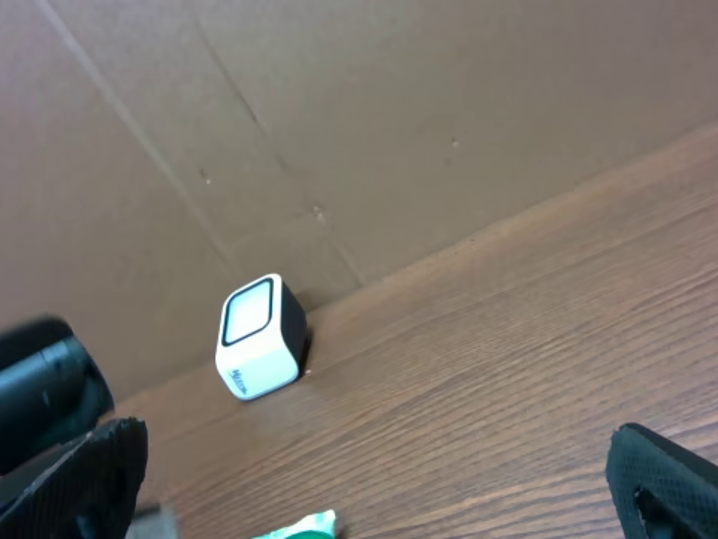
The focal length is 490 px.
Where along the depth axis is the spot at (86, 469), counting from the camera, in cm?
7.9cm.
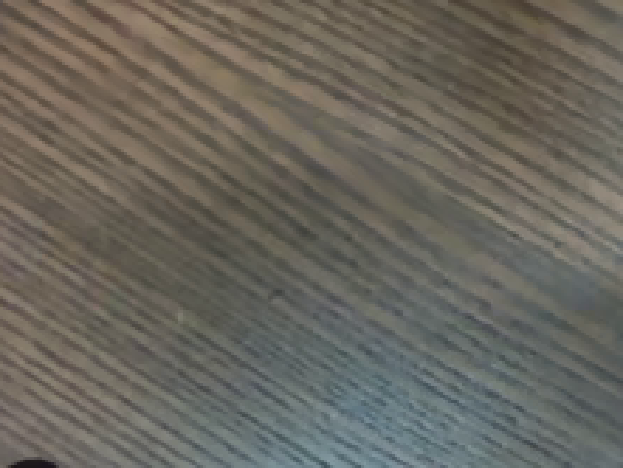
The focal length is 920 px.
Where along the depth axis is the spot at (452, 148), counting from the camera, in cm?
16.9cm.
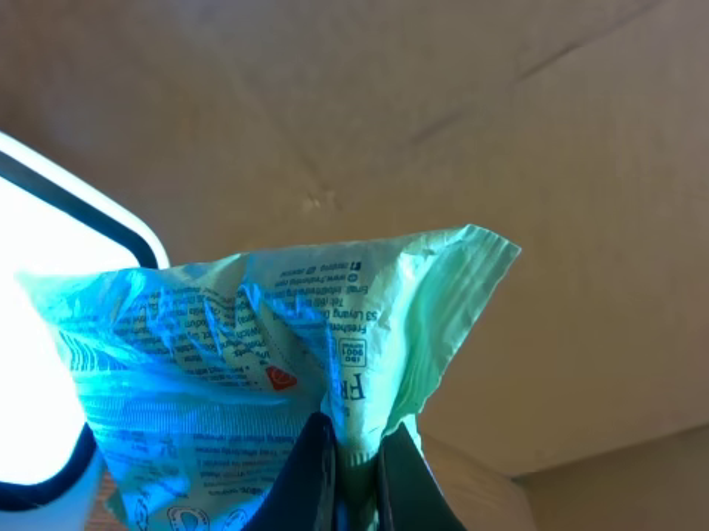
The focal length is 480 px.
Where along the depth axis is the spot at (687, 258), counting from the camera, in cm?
32.9cm.
